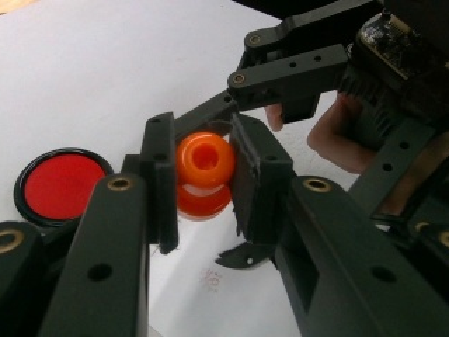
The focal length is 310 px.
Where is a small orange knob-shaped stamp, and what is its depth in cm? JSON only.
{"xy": [204, 150], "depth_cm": 10.5}
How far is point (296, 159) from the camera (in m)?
0.277
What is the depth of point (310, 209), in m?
0.070
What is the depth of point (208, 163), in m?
0.106
